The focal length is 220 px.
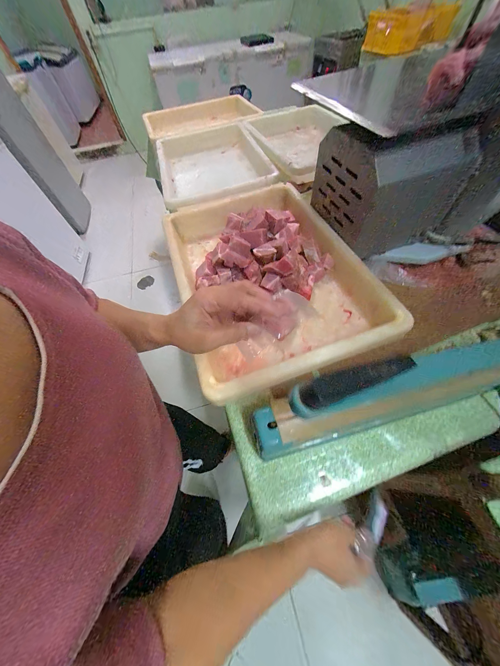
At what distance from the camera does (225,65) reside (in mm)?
1826

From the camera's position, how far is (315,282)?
567 mm

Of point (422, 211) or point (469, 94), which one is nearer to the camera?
point (469, 94)

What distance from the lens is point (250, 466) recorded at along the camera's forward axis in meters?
0.406

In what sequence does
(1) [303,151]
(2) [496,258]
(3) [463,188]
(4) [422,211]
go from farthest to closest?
(1) [303,151]
(2) [496,258]
(4) [422,211]
(3) [463,188]

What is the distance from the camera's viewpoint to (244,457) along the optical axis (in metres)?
0.415

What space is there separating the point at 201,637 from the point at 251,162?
129.5cm

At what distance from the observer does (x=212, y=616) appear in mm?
211

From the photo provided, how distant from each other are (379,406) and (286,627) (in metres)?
1.202

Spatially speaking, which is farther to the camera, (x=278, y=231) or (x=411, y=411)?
(x=278, y=231)

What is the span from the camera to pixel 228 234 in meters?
0.637

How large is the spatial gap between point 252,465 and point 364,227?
611 mm

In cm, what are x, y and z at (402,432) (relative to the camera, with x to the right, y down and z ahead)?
(28.1, 18.4, 40.9)

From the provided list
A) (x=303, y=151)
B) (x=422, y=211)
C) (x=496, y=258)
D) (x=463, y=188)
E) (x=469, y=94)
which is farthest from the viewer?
(x=303, y=151)

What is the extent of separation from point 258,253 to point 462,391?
19.56 inches

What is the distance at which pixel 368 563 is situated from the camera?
308 mm

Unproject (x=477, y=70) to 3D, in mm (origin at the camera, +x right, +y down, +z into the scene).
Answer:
(325, -375, 317)

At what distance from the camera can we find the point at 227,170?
1.063 meters

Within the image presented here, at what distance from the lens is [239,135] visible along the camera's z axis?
3.328 ft

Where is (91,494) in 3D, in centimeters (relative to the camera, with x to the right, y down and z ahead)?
(-12.5, 12.7, 17.5)

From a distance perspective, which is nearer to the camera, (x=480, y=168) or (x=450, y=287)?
(x=480, y=168)

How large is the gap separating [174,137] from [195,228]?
3.212ft

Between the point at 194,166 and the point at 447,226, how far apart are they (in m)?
1.020
